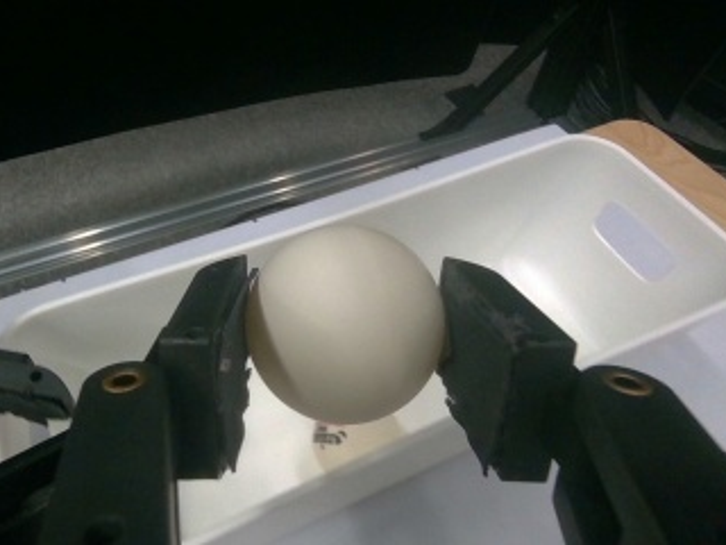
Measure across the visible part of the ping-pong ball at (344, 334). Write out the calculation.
Physical span ≈ 3.9 cm
Opposite edges: (344, 225), (344, 423)
Span in the image = 423 - 225 = 198 px
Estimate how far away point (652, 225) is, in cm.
22.3
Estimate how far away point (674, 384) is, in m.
0.260
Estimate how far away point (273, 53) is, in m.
1.149
